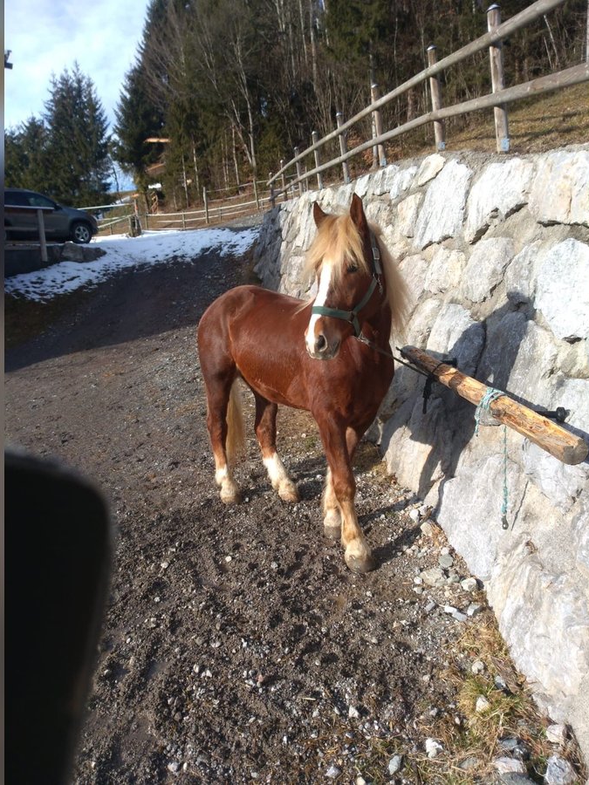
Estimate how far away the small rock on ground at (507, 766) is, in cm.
186.7
